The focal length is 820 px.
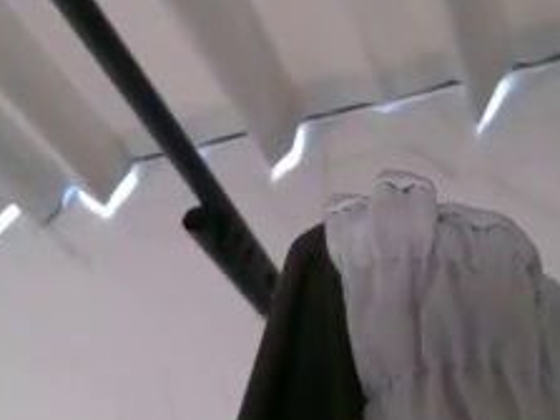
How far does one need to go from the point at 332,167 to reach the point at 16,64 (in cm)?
62.4

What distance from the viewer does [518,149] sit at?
149.7 centimetres

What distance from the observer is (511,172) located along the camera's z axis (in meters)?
1.477

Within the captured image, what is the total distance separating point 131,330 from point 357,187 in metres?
0.518

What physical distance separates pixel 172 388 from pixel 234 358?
133mm

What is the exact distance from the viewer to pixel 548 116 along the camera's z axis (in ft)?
4.965

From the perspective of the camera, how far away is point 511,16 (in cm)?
148.8

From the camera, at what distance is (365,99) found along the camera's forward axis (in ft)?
5.456

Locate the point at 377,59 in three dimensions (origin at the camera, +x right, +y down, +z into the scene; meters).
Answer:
(0.188, -0.284, 1.574)

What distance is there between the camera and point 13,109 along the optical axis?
1.541 meters

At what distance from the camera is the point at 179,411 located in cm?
144.2

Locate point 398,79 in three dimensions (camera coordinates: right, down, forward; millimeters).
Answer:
(233, -253, 1617)

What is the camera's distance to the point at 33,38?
1.513 meters

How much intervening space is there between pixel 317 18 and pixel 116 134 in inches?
20.27

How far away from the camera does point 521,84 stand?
62.02 inches

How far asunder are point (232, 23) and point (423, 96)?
0.427 meters

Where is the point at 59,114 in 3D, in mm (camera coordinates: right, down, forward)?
(-431, -184, 1615)

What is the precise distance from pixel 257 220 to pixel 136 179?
322mm
